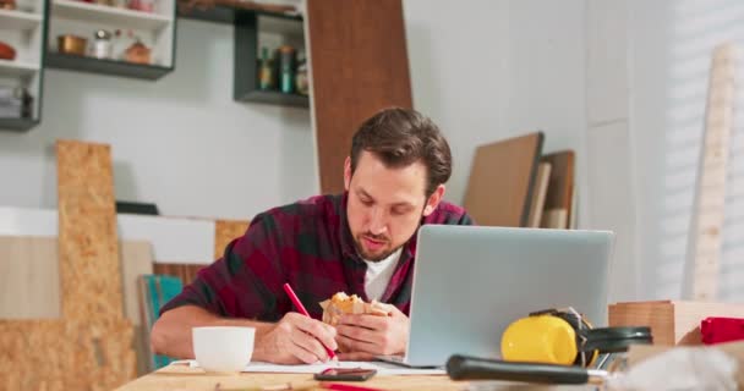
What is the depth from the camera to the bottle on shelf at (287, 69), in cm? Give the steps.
Opposite edges: (287, 45), (287, 93)
Real span across the line of sight ~ 24.9 cm
Span in the image = 93 - 45 = 48 px
Focal length ~ 930 px
Depth = focal length * real span / span in the image = 930 * 24.9 / 48 = 482.4 cm
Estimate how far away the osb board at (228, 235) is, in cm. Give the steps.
Opposite edges: (217, 219), (217, 258)
Real span across the line of sight ~ 19.4 cm
Span in the image = 258 - 219 = 39 px
Depth = focal length * real span / span in the image = 930 * 19.4 / 39 = 462.6 cm
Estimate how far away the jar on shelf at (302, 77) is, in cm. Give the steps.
Opposite edges: (303, 58), (304, 95)
Real span across the line of sight ~ 19.3 cm
Span in the image = sqrt((304 - 303)**2 + (95 - 58)**2) = 37 px
Depth = focal length * real span / span in the image = 930 * 19.3 / 37 = 485.1 cm
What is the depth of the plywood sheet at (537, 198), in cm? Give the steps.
Opposite edges: (546, 161), (532, 228)
Real span across the line of sight ~ 33.7 cm
Span in the image = sqrt((546 - 532)**2 + (228 - 161)**2) = 68 px
Depth = focal length * real span / span in the image = 930 * 33.7 / 68 = 460.9 cm
